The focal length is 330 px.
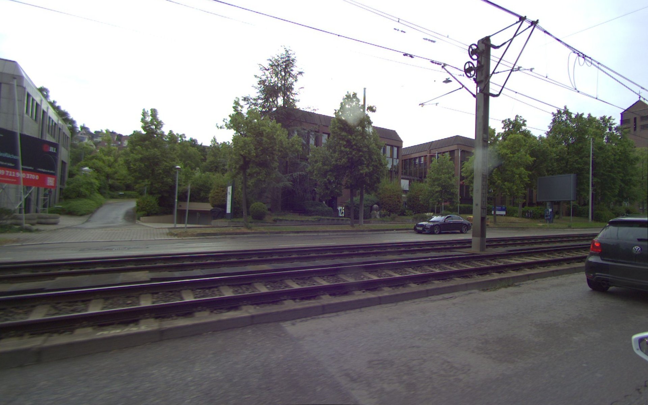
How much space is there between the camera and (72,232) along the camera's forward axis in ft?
60.0

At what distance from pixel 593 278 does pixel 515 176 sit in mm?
33997

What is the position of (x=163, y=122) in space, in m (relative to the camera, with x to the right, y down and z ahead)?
(-16.43, -8.02, 33.42)

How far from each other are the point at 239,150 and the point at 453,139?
38.1 metres

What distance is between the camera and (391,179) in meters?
39.3

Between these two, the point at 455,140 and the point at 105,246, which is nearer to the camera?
the point at 105,246

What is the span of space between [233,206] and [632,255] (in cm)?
2651

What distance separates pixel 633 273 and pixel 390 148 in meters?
39.9

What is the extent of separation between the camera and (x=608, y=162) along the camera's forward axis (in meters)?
47.8

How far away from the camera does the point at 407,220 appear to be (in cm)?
3377

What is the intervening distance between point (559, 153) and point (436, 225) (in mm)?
30354

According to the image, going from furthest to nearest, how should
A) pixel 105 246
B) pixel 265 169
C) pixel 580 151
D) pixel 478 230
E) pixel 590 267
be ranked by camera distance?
1. pixel 580 151
2. pixel 265 169
3. pixel 105 246
4. pixel 478 230
5. pixel 590 267

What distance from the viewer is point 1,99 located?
2464 centimetres

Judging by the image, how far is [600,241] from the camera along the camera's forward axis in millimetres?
4882

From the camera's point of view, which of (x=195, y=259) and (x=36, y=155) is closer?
(x=195, y=259)

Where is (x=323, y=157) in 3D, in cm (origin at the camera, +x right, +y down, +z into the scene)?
(-19, -337, 2436)

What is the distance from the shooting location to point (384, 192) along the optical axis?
3519 cm

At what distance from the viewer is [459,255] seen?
9770mm

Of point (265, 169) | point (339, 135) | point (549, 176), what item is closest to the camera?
point (265, 169)

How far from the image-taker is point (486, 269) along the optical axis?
780cm

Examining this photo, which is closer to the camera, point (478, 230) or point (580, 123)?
point (478, 230)

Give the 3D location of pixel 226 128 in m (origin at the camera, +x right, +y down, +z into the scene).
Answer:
(-6.05, -4.50, 20.22)

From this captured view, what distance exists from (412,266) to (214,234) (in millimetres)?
14148
